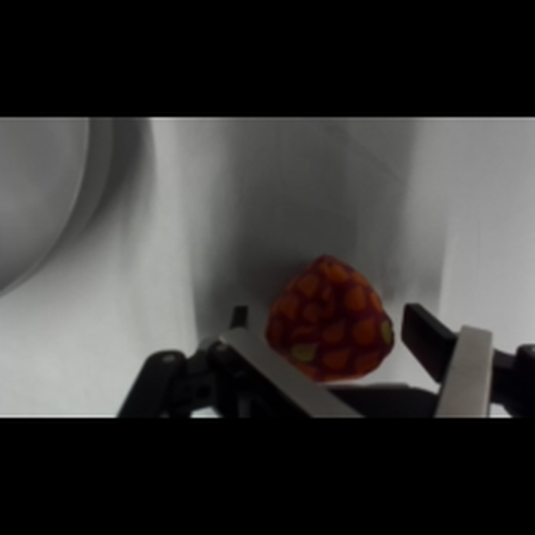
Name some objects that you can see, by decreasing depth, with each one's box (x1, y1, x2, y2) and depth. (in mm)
gray metal bowl: [0, 117, 112, 294]; 157 mm
red toy strawberry: [268, 256, 394, 382]; 135 mm

